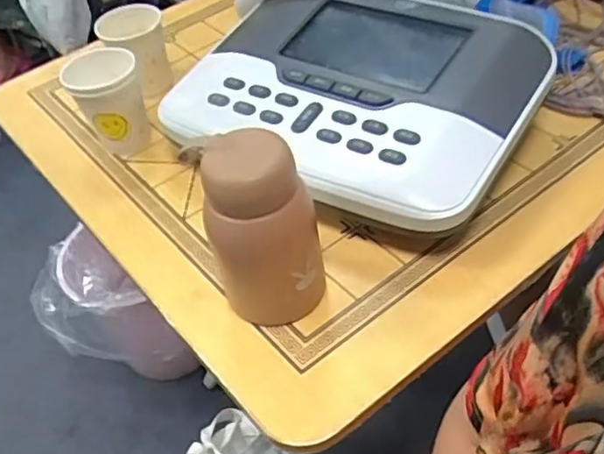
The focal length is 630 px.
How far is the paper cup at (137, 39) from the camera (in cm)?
66.4
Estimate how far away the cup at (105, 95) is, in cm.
61.2
